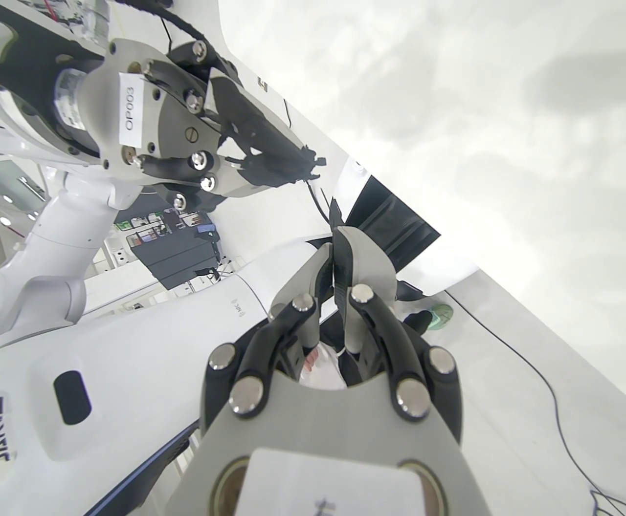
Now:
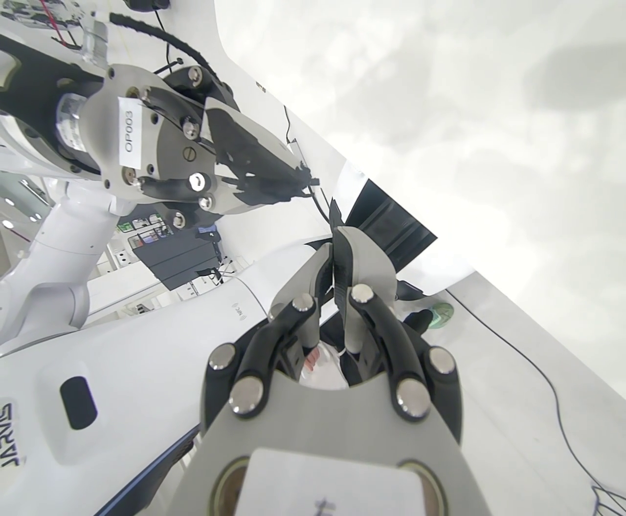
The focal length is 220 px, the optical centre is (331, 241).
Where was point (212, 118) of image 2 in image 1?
[216, 87]
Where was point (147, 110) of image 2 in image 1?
[149, 85]
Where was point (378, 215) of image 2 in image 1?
[378, 215]
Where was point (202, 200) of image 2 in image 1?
[204, 180]
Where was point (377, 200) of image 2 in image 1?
[378, 199]
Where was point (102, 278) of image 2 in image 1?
[100, 277]
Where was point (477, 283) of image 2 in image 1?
[477, 285]
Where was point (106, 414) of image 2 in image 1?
[100, 409]
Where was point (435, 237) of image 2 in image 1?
[438, 235]
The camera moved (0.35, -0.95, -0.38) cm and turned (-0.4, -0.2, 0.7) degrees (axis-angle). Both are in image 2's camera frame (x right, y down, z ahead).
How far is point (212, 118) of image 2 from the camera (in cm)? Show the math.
Same point in image 1: (216, 87)
Lens distortion: small
With the camera's turn undone = (216, 87) rotated by (0.4, 0.2, -0.7) degrees = (215, 86)
Parallax in y = 86 - 118 = -32 px
Pixels from centre = 86 - 241 = -155 px
Depth = (focal length * move down - pixels from centre * move ahead) / parallax = (220 * (-0.95) - (-155) * (-0.38)) / (-32) = (-209 - 58.9) / (-32) = -267.9 / (-32) = 8.4 cm
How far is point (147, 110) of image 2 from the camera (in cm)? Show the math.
Same point in image 1: (149, 85)
Lens distortion: small
With the camera's turn undone = (149, 85) rotated by (0.4, 0.2, -0.7) degrees = (147, 85)
Parallax in y = 85 - 110 = -25 px
Pixels from centre = 85 - 241 = -156 px
Depth = (focal length * move down - pixels from centre * move ahead) / parallax = (220 * (-0.95) - (-156) * (-0.38)) / (-25) = (-209 - 59.28) / (-25) = -268.28 / (-25) = 10.7 cm
